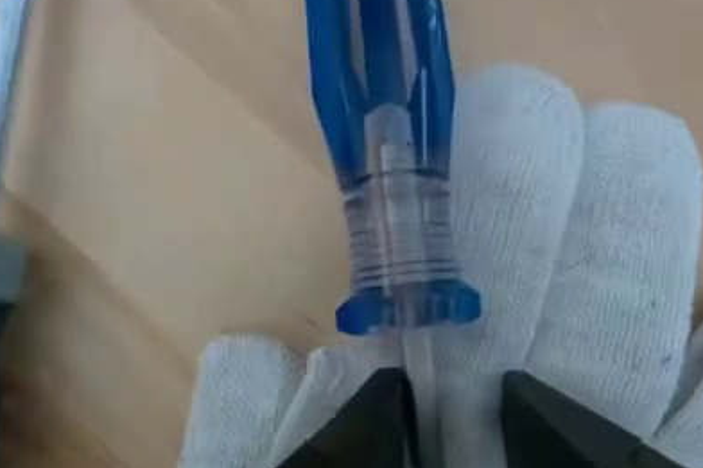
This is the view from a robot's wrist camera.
Cutting the photo along a vertical line between the white glove at <662, 386> and the blue-handled screwdriver at <391, 135>, which half, left or right, would the white glove at <662, 386> end up in? right
If this photo were printed on clear film and viewed from the front, would the white glove at <662, 386> be on the right or left of the blue-handled screwdriver at <391, 135>? right
